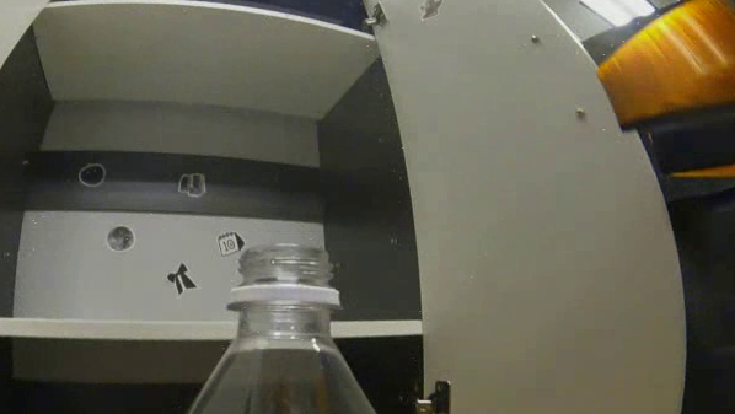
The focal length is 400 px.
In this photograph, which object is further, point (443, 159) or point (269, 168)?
point (269, 168)

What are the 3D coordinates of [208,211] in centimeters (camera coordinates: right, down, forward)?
(-23.2, 0.1, 55.8)

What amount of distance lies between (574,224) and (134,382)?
1.719 feet

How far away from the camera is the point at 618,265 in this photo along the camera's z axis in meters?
0.215

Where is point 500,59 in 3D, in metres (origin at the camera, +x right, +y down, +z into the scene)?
(0.126, -0.160, 0.327)

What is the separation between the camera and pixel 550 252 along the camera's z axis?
26.6 centimetres

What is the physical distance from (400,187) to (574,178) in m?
0.227

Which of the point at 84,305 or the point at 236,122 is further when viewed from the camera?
the point at 236,122

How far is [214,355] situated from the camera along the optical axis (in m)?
0.464

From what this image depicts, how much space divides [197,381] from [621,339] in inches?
19.23

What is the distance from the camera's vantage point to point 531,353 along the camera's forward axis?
0.846 feet

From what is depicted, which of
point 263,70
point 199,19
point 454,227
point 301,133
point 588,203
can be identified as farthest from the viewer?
point 301,133

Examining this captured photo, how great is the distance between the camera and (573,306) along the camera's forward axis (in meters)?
0.239

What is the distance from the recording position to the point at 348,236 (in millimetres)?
561

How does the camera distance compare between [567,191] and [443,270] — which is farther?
[443,270]

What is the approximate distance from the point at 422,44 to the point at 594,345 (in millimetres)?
391

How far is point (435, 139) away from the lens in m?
0.404

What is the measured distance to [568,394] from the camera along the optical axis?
219 millimetres

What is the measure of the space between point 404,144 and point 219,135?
1.046 feet

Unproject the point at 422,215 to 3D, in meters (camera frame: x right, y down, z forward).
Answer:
(0.056, 0.008, 0.410)

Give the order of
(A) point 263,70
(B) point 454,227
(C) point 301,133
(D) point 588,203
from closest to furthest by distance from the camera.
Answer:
(D) point 588,203, (B) point 454,227, (A) point 263,70, (C) point 301,133

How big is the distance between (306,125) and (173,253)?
1.130 feet

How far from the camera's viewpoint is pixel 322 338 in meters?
0.101
